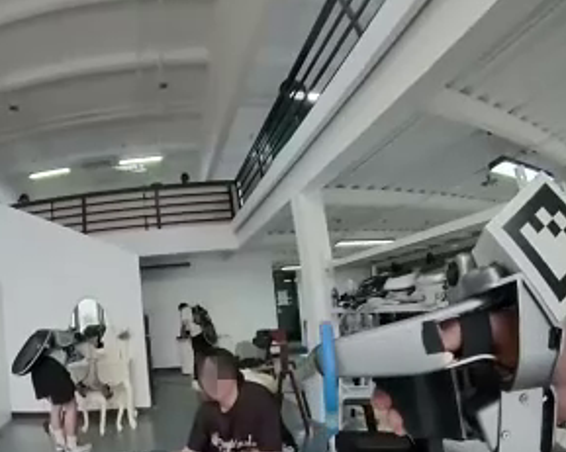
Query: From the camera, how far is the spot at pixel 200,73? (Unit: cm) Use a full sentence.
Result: The spot at pixel 200,73 is at a depth of 614.4 cm.
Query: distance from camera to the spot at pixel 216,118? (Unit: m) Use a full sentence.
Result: In camera coordinates, the spot at pixel 216,118 has a depth of 6.580 m.
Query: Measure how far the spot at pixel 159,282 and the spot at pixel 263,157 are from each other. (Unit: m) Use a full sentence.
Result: The straight-line distance between the spot at pixel 159,282 and the spot at pixel 263,157 is 2.968 m.
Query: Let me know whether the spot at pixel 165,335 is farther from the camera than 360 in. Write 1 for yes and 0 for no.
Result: 0
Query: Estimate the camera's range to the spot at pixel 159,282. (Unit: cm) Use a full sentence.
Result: Seen from the camera, the spot at pixel 159,282 lies at a depth of 529.7 cm.
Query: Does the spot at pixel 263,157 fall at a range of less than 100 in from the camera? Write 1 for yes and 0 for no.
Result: 0
